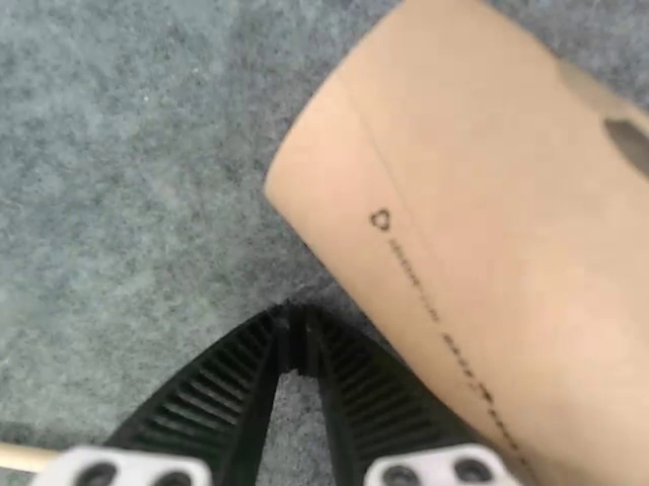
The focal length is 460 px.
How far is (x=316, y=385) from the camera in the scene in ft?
0.41

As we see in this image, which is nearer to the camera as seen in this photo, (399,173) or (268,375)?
(399,173)

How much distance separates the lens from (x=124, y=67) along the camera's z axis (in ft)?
0.40

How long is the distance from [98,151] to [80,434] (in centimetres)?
7.8

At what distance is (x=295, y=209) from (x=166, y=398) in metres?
0.04

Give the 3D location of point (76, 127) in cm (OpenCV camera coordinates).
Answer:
(-6.5, -3.0, 12.3)

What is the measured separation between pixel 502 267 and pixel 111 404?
10.9 centimetres

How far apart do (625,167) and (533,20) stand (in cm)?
6.6

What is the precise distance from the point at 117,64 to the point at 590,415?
0.13 meters

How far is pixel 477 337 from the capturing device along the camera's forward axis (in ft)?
0.26

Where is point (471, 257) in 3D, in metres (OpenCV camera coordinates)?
(0.026, 0.003, 0.078)

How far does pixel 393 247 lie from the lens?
0.279 ft

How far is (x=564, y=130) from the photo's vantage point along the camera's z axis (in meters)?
0.07

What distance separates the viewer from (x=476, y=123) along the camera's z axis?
77mm

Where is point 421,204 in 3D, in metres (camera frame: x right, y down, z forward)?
(0.018, -0.006, 0.081)

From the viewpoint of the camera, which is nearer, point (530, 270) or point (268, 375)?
point (530, 270)

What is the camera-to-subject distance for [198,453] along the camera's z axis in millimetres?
78

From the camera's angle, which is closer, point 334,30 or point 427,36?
point 427,36

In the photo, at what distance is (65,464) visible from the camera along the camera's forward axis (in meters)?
0.07

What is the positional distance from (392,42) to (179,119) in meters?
0.07

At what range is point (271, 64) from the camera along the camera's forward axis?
0.12 m
